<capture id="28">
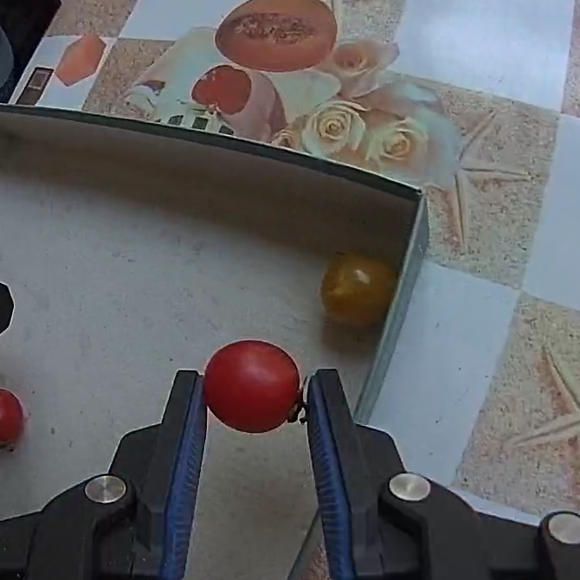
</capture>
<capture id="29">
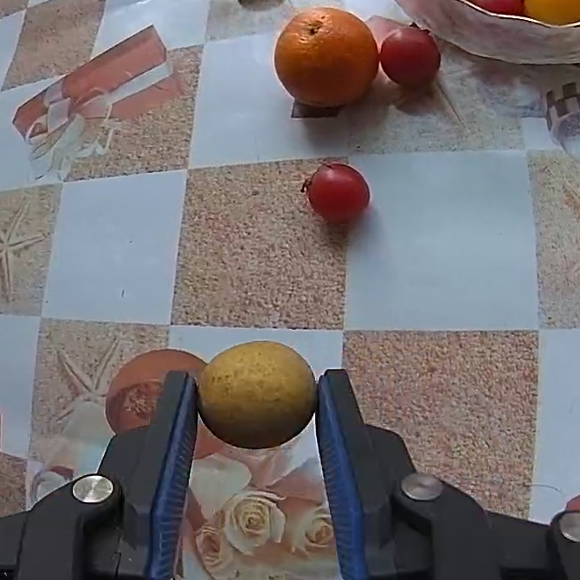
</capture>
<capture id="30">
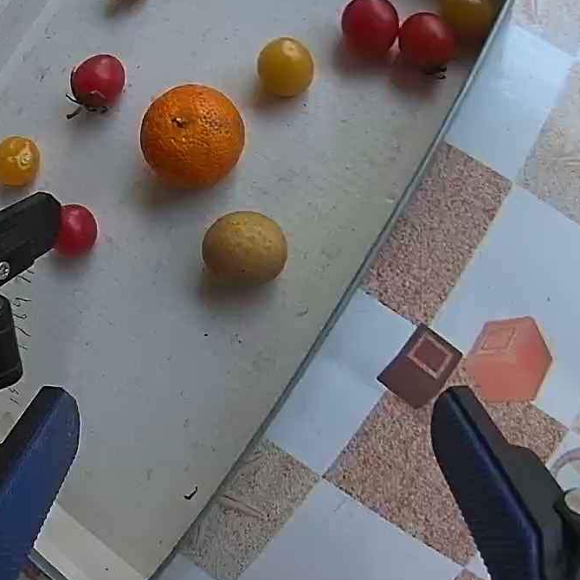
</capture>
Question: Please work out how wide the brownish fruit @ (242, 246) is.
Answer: about 29mm

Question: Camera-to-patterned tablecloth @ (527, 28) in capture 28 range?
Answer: about 165mm

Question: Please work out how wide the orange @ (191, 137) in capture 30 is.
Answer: about 37mm

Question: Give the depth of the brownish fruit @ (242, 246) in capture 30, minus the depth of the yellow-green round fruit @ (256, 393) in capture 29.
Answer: 62mm

